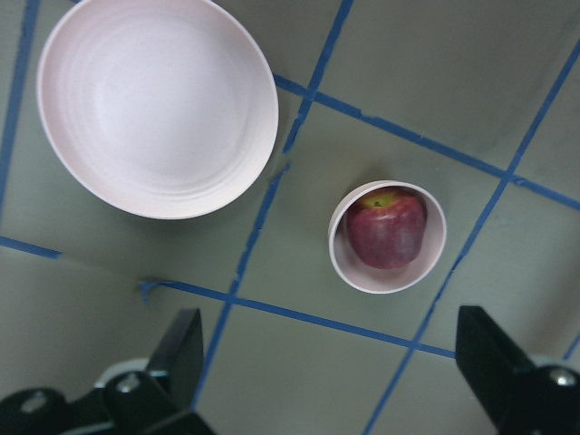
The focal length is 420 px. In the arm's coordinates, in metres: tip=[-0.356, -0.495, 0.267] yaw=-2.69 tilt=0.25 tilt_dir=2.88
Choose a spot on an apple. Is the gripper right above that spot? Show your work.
Apple: pixel (385, 224)
Where the gripper would land: (264, 162)
Offset right in the picture ~ 0.109 m
Offset up in the picture ~ -0.061 m
Picture right, in the arm's axes = (cos(yaw), sin(yaw)) = (cos(-2.69), sin(-2.69)) = (-0.900, -0.436)
Picture up, in the arm's axes = (-sin(yaw), cos(yaw)) = (0.436, -0.900)
Move = offset right * picture right + offset up * picture up = 0.109 * (-0.900, -0.436) + (-0.061) * (0.436, -0.900) = (-0.125, 0.007) m
Target = tip + move = (-0.356, -0.495) + (-0.125, 0.007) = (-0.481, -0.488) m
Length of the move = sqrt((-0.125)**2 + 0.007**2) = 0.125 m
Lined up (within 0.02 m)? 0.125 >= 0.02, so no
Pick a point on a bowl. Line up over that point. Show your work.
Bowl: pixel (372, 280)
Where the gripper would land: (264, 162)
Offset right in the picture ~ 0.105 m
Offset up in the picture ~ -0.131 m
Picture right, in the arm's axes = (cos(yaw), sin(yaw)) = (cos(-2.69), sin(-2.69)) = (-0.900, -0.436)
Picture up, in the arm's axes = (-sin(yaw), cos(yaw)) = (0.436, -0.900)
Move = offset right * picture right + offset up * picture up = 0.105 * (-0.900, -0.436) + (-0.131) * (0.436, -0.900) = (-0.152, 0.072) m
Target = tip + move = (-0.356, -0.495) + (-0.152, 0.072) = (-0.508, -0.423) m
Length of the move = sqrt((-0.152)**2 + 0.072**2) = 0.168 m
Lined up before the move (within 0.02 m)? 0.168 >= 0.02, so no
